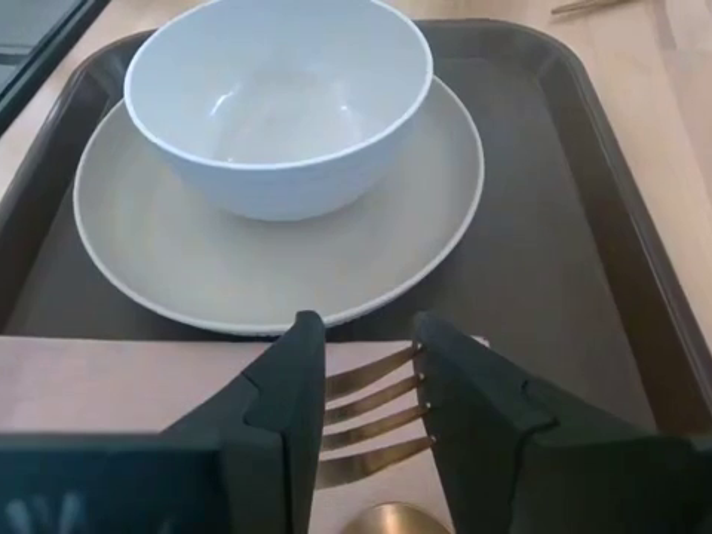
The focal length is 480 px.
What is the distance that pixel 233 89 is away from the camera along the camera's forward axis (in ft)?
0.912

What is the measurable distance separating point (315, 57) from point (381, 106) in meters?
0.054

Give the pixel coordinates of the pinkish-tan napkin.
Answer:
(71, 381)

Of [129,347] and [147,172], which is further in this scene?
[147,172]

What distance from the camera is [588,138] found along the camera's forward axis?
304mm

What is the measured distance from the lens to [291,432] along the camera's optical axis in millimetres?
65

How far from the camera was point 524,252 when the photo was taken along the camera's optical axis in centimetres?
26.6

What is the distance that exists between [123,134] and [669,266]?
0.304m

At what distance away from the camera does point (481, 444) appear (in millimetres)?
73

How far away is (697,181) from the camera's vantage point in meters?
0.301

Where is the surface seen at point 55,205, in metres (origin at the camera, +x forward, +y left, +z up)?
(0.278, 0.182, 0.037)

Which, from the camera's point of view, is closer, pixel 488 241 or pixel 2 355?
pixel 2 355

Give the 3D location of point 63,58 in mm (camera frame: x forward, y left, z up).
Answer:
(379, 242, 172)

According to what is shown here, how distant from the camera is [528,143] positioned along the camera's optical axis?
1.032 ft

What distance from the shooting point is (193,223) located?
0.263 meters

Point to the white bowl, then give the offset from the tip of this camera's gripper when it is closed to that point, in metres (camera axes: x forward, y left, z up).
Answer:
(279, 97), offset (0.177, 0.049, 0.121)

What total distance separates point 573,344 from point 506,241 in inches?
2.58

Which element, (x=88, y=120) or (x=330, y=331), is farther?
(x=88, y=120)

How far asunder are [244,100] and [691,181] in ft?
0.896
